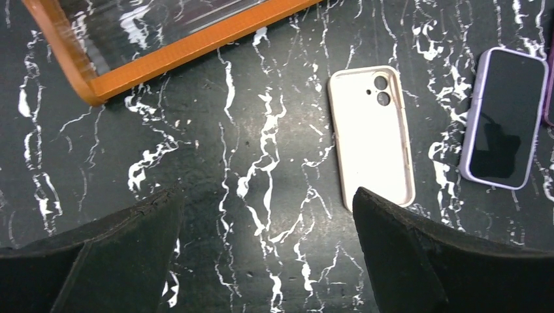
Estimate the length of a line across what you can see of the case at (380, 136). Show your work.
True size ≈ 7.9 cm
Opposite edges: (336, 143), (408, 133)
Apparent size = sqrt((408 - 336)^2 + (143 - 133)^2) = 73 px
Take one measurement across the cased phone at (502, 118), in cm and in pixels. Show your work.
True size ≈ 15.2 cm
Opposite edges: (490, 185), (516, 51)
Apparent size = sqrt((516 - 490)^2 + (185 - 51)^2) = 136 px
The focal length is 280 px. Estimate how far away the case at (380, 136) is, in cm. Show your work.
Depth = focal length * true size / apparent size = 280 * 7.9 / 73 = 30.3 cm
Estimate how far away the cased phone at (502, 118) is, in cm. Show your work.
Depth = focal length * true size / apparent size = 280 * 15.2 / 136 = 31.3 cm
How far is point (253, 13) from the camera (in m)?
0.270
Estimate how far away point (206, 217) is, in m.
0.286
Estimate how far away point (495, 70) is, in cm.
30.7
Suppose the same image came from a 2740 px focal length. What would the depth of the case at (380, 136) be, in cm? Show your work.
Depth = focal length * true size / apparent size = 2740 * 7.9 / 73 = 296.5 cm
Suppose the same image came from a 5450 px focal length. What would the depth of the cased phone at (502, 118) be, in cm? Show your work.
Depth = focal length * true size / apparent size = 5450 * 15.2 / 136 = 609.1 cm
